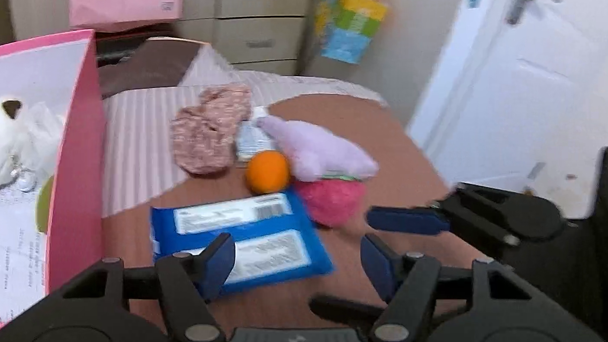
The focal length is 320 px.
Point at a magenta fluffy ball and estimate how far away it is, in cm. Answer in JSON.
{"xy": [332, 200], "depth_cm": 26.1}
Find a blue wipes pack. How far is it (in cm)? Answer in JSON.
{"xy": [248, 239], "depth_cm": 23.7}
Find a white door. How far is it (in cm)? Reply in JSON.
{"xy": [529, 49], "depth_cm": 66.9}
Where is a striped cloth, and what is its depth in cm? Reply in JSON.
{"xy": [144, 122], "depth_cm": 33.5}
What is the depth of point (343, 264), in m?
0.26
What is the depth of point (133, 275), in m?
0.08
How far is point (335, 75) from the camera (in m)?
1.05
